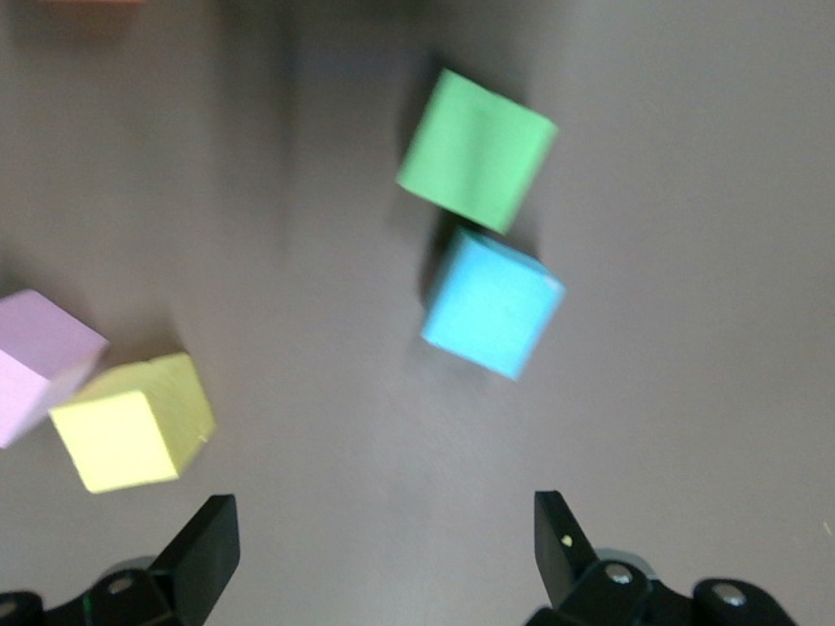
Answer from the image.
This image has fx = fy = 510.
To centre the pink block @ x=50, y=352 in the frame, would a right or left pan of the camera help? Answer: left
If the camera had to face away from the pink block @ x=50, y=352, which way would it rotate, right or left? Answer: right
